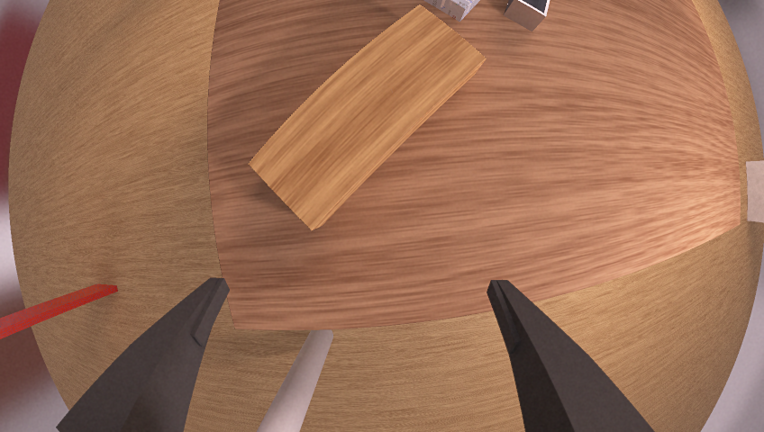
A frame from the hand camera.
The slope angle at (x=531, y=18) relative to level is 90 degrees.
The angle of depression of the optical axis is 86 degrees.
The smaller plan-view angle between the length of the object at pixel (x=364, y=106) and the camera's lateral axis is 45 degrees.
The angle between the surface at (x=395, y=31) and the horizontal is 0 degrees.
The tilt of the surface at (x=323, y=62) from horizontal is 0 degrees.
